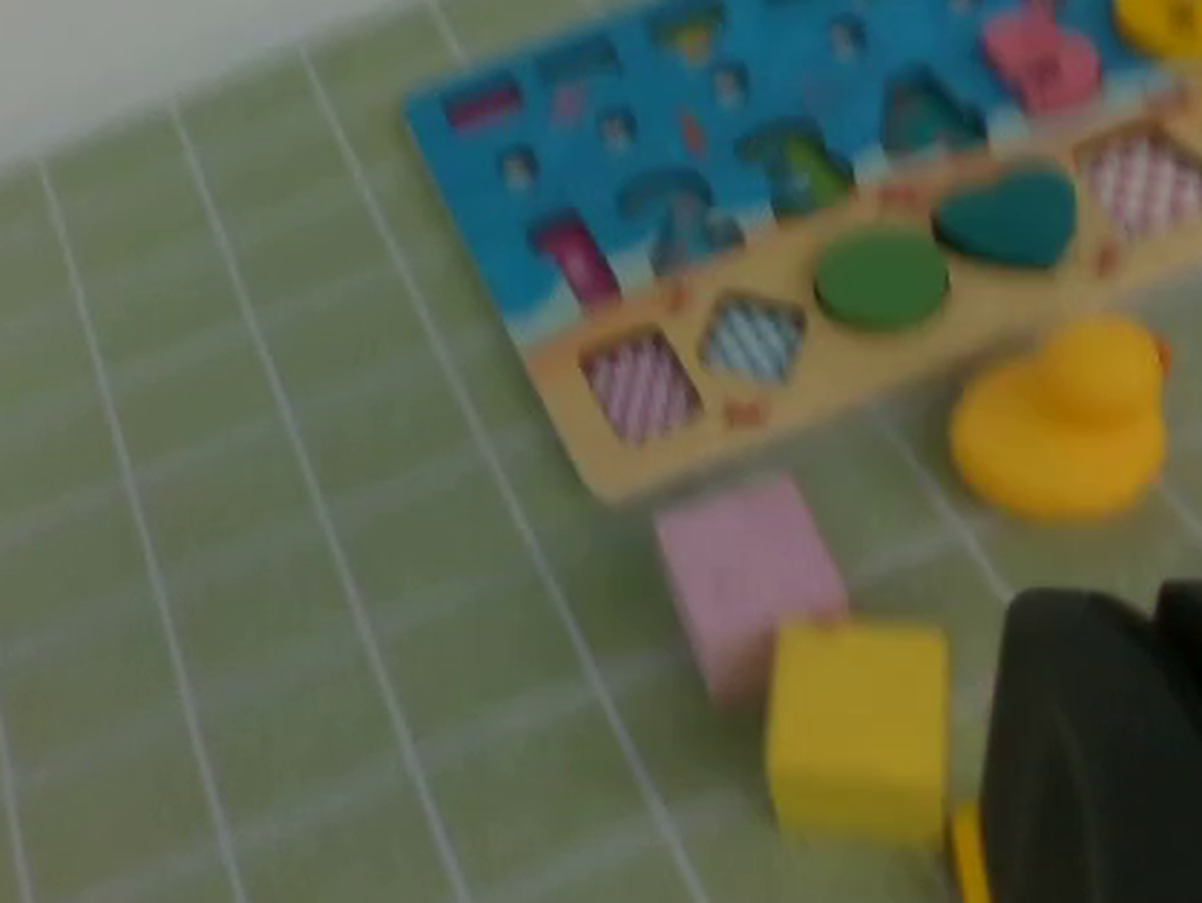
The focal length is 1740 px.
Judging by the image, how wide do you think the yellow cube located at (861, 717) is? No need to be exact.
about 4 cm
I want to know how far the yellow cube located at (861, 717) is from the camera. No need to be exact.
about 36 cm
